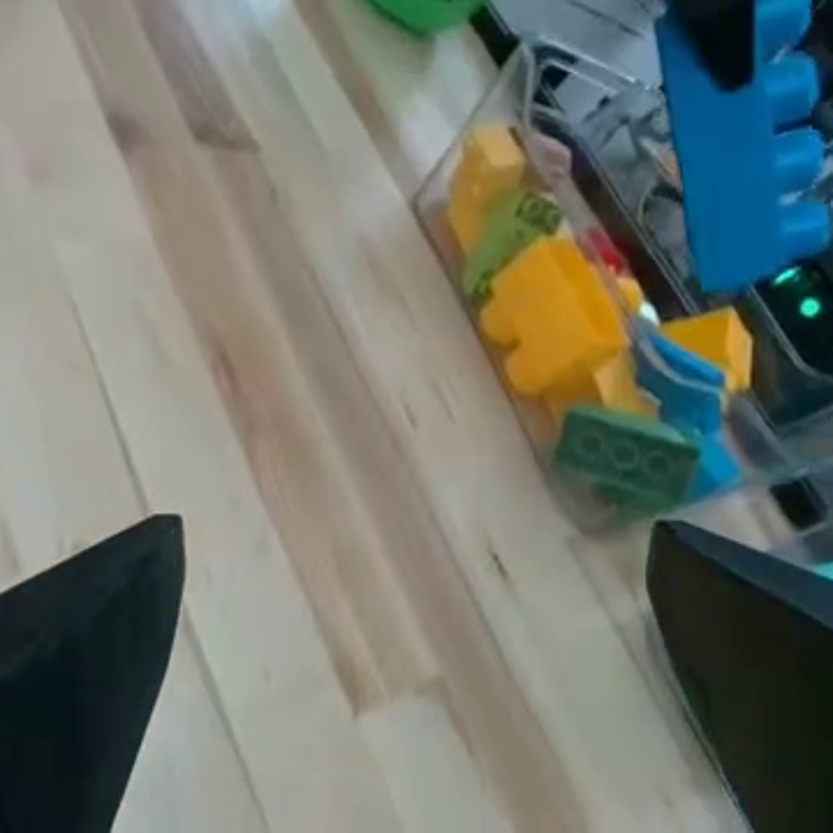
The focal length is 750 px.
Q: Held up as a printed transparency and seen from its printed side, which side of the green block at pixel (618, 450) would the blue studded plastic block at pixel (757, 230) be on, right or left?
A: Right.
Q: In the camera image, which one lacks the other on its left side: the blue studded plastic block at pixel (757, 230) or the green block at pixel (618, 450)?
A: The green block.
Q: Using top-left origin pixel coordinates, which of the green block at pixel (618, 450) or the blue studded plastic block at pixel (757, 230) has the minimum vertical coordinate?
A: The blue studded plastic block.
